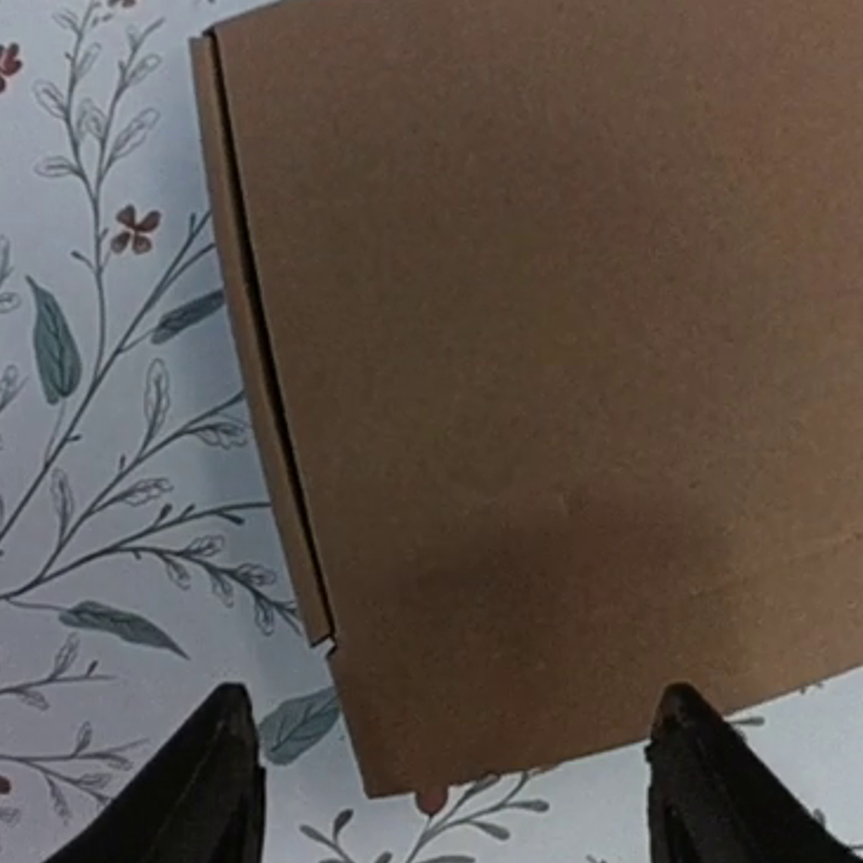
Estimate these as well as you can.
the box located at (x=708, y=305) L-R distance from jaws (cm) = right 4
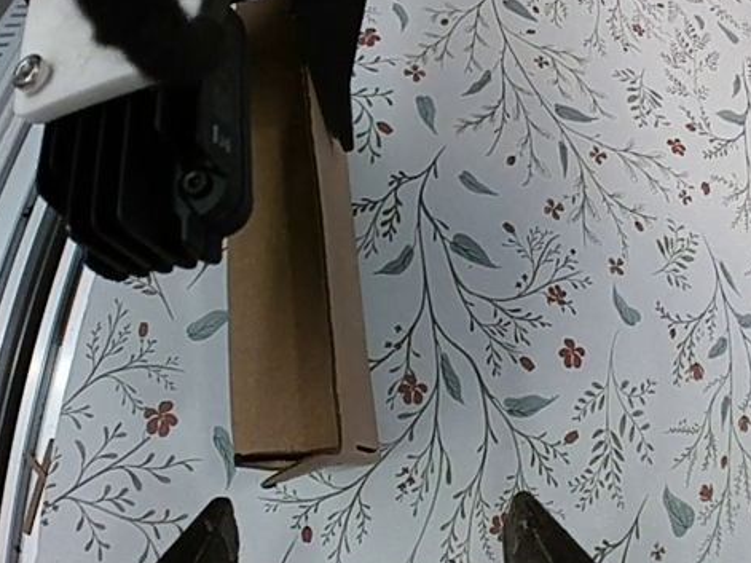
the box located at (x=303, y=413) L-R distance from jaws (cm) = left 2
